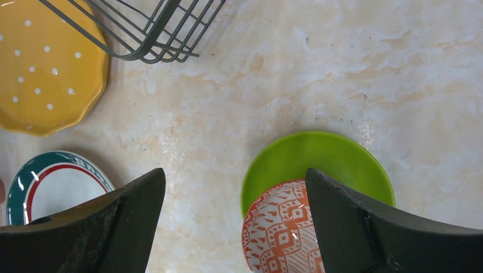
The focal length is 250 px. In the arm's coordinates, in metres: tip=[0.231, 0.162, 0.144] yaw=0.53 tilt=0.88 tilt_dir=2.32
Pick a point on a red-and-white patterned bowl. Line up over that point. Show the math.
Red-and-white patterned bowl: pixel (279, 239)
Where the gripper would land: (264, 156)
Offset right in the image ≈ 0.015 m
Offset up in the image ≈ -0.087 m
Image right, in the arm's axes = (cos(yaw), sin(yaw)) = (cos(0.53), sin(0.53)) = (0.863, 0.506)
Image up, in the arm's axes = (-sin(yaw), cos(yaw)) = (-0.506, 0.863)
Move = offset right × image right + offset up × image up = 0.015 × (0.863, 0.506) + (-0.087) × (-0.506, 0.863) = (0.057, -0.067) m
New position = tip + move = (0.231, 0.162) + (0.057, -0.067) = (0.288, 0.095) m
Distance to move = √(0.057² + (-0.067)²) = 0.088 m
Lined up before the move (within 0.02 m)? 0.088 ≥ 0.02, so no
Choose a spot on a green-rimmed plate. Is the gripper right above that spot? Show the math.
Green-rimmed plate: pixel (319, 150)
Where the gripper would land: (264, 156)
Offset right in the image ≈ 0.055 m
Offset up in the image ≈ 0.007 m
Image right, in the arm's axes = (cos(yaw), sin(yaw)) = (cos(0.53), sin(0.53)) = (0.863, 0.506)
Image up, in the arm's axes = (-sin(yaw), cos(yaw)) = (-0.506, 0.863)
Move = offset right × image right + offset up × image up = 0.055 × (0.863, 0.506) + 0.007 × (-0.506, 0.863) = (0.044, 0.034) m
New position = tip + move = (0.231, 0.162) + (0.044, 0.034) = (0.275, 0.196) m
Distance to move = √(0.044² + 0.034²) = 0.056 m
Lined up (within 0.02 m)? 0.056 ≥ 0.02, so no
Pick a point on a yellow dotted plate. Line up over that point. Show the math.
Yellow dotted plate: pixel (54, 63)
Where the gripper would land: (264, 156)
Offset right in the image ≈ -0.272 m
Offset up in the image ≈ 0.113 m
Image right, in the arm's axes = (cos(yaw), sin(yaw)) = (cos(0.53), sin(0.53)) = (0.863, 0.506)
Image up, in the arm's axes = (-sin(yaw), cos(yaw)) = (-0.506, 0.863)
Move = offset right × image right + offset up × image up = -0.272 × (0.863, 0.506) + 0.113 × (-0.506, 0.863) = (-0.292, -0.040) m
New position = tip + move = (0.231, 0.162) + (-0.292, -0.040) = (-0.061, 0.122) m
Distance to move = √((-0.292)² + (-0.040)²) = 0.295 m
Lined up before the move (within 0.02 m)? 0.295 ≥ 0.02, so no
